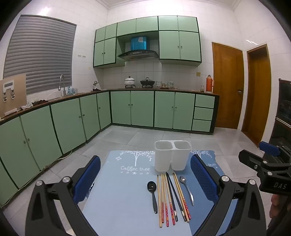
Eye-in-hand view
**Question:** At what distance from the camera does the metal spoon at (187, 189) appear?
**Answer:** 34.8 centimeters.

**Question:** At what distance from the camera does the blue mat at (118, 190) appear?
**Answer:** 34.9 centimeters.

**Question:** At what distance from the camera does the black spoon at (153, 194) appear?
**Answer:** 33.5 centimeters.

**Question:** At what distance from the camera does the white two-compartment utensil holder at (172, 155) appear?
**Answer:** 42.8 centimeters.

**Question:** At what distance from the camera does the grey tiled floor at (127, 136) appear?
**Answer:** 191.2 centimeters.

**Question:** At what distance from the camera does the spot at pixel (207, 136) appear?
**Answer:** 185.1 centimeters.

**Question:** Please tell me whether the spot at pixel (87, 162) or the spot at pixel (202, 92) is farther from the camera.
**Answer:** The spot at pixel (202, 92).

